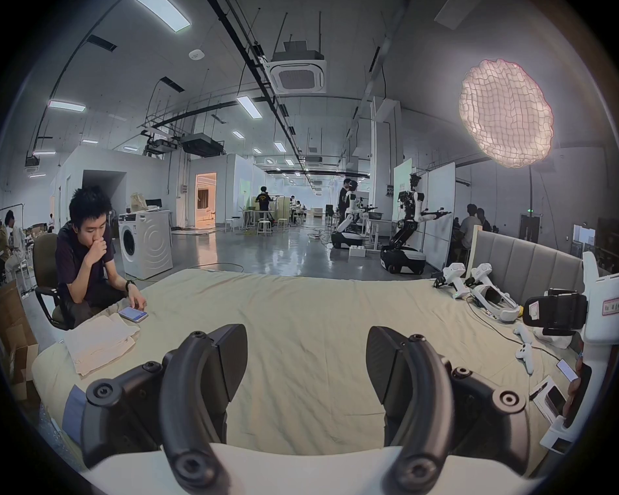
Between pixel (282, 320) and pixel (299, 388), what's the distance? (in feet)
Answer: About 0.9 ft
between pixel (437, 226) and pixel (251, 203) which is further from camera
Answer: Pixel (251, 203)
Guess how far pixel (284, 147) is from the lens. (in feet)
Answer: About 22.0 ft
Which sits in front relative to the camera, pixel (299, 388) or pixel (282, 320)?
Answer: Pixel (299, 388)
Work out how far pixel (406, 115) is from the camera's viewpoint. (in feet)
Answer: About 16.3 ft
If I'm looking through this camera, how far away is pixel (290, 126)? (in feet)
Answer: About 20.9 ft
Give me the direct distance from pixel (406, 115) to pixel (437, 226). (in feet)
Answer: About 16.9 ft
